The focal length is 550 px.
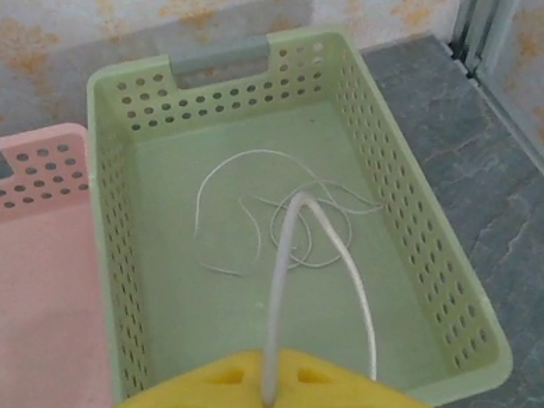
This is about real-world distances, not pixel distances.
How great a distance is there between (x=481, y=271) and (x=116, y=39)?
342mm

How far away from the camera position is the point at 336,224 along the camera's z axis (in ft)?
1.411

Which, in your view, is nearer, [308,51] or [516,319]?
[516,319]

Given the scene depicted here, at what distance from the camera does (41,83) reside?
45.4 cm

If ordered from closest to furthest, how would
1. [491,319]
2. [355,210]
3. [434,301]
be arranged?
[491,319], [434,301], [355,210]

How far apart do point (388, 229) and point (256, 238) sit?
0.333 feet

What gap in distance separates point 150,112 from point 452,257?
0.269 metres

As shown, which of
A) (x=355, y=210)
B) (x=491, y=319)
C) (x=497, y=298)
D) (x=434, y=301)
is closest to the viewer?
(x=491, y=319)

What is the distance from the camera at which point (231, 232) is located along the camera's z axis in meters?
0.429

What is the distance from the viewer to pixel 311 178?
45.5 centimetres

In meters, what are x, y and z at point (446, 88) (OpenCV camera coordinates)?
(0.165, -0.109, 0.510)

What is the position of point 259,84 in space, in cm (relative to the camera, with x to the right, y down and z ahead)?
(-1.1, -10.2, 46.3)

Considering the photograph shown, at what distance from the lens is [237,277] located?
1.343 ft

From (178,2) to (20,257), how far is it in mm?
238

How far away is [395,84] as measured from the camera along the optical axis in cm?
51.6

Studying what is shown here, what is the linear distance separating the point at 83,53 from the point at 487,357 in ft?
1.222

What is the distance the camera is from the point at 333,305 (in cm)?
39.6

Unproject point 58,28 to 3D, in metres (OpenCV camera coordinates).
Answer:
(-0.167, -0.137, 0.419)

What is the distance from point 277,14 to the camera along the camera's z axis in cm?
47.8

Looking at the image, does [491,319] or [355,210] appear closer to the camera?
[491,319]

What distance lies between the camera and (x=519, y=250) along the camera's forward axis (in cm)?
41.7

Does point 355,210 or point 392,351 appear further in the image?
point 355,210

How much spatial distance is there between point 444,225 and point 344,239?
10.2cm
